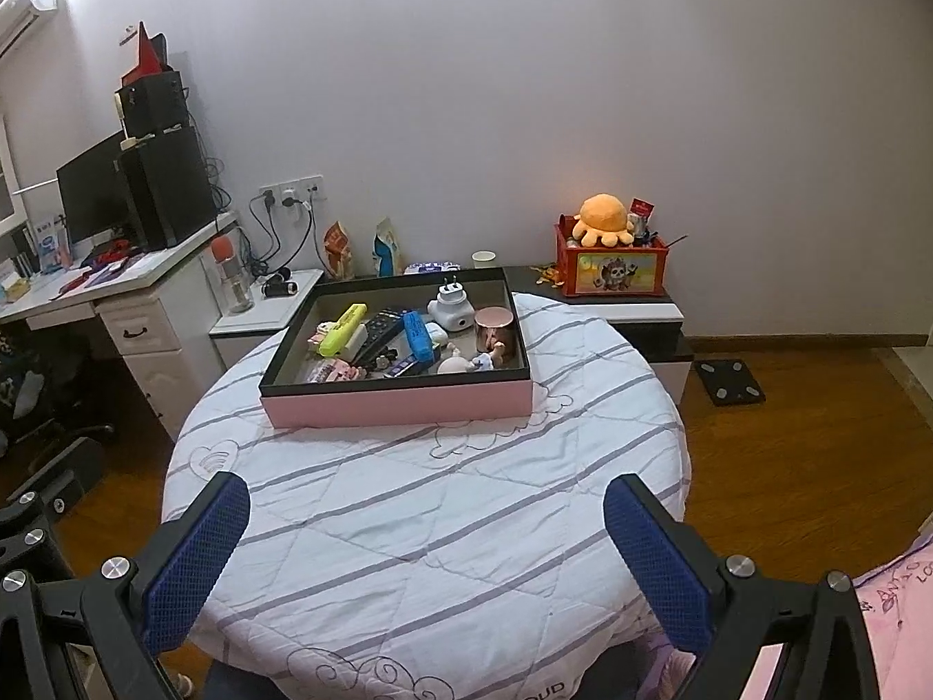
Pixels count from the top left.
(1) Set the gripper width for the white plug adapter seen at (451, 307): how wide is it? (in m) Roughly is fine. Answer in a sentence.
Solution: The breadth of the white plug adapter seen at (451, 307) is about 0.05 metres.
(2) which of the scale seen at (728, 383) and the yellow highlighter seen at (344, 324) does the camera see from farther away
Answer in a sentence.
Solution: Of the scale seen at (728, 383) and the yellow highlighter seen at (344, 324), the more remote from the camera is the scale.
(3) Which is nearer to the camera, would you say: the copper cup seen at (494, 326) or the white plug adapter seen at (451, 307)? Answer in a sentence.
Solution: Looking at the copper cup seen at (494, 326) and the white plug adapter seen at (451, 307), what sits nearer the lens is the copper cup.
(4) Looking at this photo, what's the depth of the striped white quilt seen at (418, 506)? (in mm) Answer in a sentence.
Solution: The striped white quilt seen at (418, 506) appears at a camera distance of 352 millimetres.
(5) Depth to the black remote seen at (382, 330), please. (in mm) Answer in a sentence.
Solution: The range from the camera to the black remote seen at (382, 330) is 561 millimetres.
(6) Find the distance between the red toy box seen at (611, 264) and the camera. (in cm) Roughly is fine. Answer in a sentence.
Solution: The red toy box seen at (611, 264) is at a depth of 115 centimetres.
